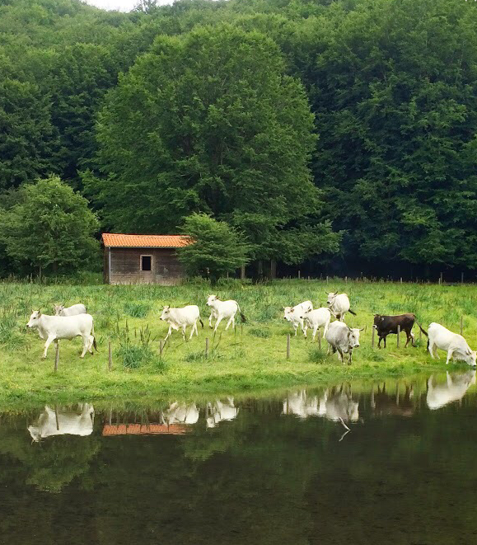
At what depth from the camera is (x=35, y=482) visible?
44.6ft

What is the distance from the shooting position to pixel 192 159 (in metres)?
54.9

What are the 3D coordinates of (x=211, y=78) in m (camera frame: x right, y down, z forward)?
(-1.83, -12.85, 56.38)

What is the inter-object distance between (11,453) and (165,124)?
44410 millimetres

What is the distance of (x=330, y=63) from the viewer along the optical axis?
2700 inches

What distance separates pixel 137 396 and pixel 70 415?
275 cm

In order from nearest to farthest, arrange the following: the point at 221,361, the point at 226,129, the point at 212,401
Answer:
the point at 212,401
the point at 221,361
the point at 226,129

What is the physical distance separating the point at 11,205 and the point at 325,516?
58.5 m

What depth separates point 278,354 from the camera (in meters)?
26.7

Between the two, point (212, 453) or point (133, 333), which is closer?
point (212, 453)

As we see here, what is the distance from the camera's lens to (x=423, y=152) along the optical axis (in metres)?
61.8

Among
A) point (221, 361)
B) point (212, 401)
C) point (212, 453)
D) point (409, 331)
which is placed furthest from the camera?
point (409, 331)

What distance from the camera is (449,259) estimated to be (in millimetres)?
61034

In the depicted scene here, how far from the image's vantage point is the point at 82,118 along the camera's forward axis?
259ft

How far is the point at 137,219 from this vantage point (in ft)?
191

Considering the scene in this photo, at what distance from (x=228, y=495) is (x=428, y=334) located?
57.4 feet

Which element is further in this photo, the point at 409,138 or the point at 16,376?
the point at 409,138

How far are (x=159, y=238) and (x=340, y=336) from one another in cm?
2617

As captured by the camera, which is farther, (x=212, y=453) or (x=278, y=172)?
(x=278, y=172)

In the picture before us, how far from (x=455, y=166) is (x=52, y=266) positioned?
30747 mm

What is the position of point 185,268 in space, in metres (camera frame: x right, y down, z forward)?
(-3.13, -0.23, 49.35)

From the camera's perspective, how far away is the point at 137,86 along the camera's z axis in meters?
61.0

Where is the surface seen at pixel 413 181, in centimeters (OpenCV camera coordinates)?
(1290, -666, 6249)
